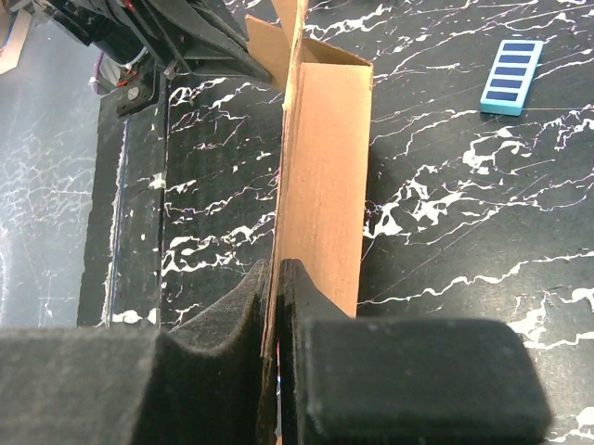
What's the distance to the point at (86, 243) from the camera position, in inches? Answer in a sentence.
The point at (86, 243) appears at a camera distance of 18 in.

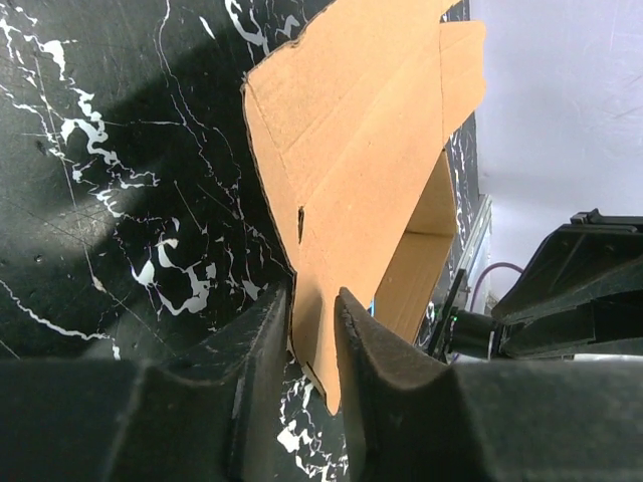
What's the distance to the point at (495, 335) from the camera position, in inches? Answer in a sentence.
The point at (495, 335) appears at a camera distance of 20 in.

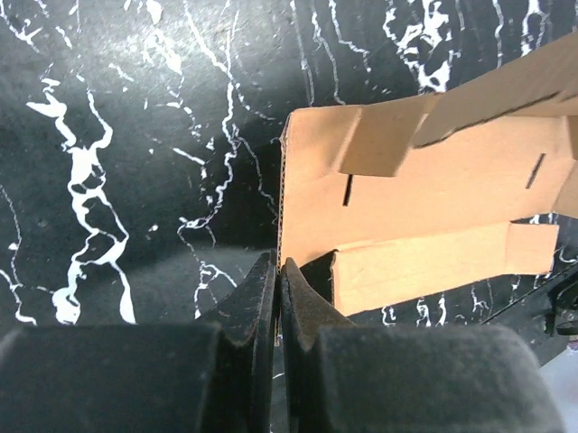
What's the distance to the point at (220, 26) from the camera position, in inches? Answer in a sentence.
The point at (220, 26) appears at a camera distance of 7 in.

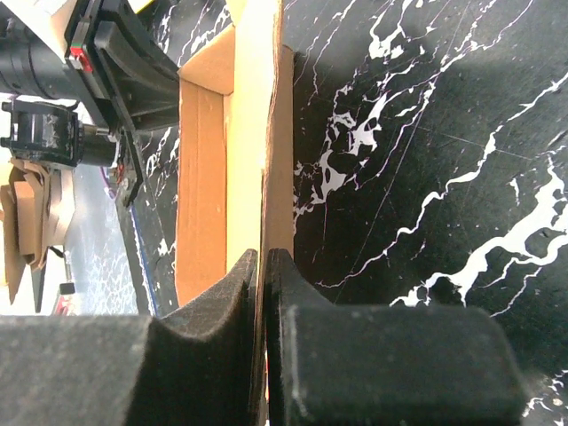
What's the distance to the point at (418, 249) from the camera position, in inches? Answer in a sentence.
The point at (418, 249) appears at a camera distance of 7 in.

